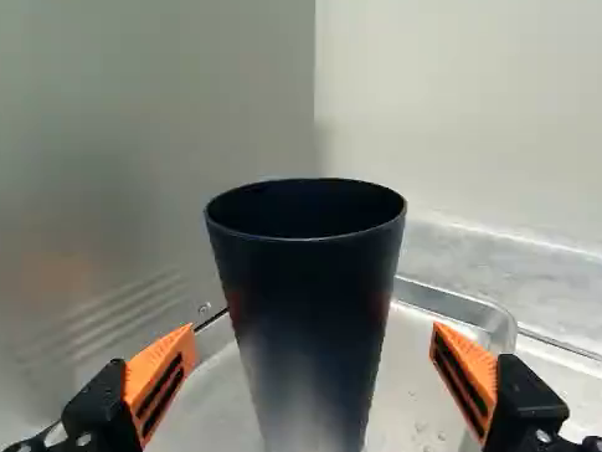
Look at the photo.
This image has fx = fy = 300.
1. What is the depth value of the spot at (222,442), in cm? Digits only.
19.2
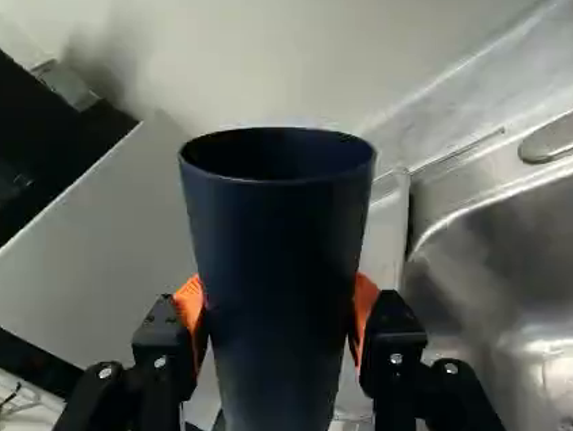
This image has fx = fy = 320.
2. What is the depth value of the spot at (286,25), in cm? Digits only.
42.8
